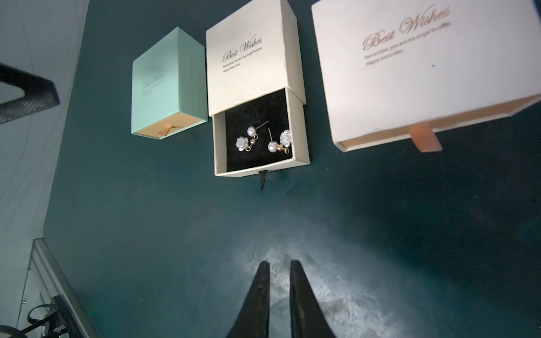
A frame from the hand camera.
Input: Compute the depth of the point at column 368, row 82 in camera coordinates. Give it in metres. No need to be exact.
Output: approximately 0.11 m
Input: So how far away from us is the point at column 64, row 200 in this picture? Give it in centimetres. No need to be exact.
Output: approximately 42 cm
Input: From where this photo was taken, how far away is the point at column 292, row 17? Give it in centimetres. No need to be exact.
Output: approximately 17 cm
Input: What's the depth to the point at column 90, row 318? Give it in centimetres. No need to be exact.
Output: approximately 31 cm
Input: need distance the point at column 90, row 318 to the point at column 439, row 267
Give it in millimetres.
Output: approximately 479 mm
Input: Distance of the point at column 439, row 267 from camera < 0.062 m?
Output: no
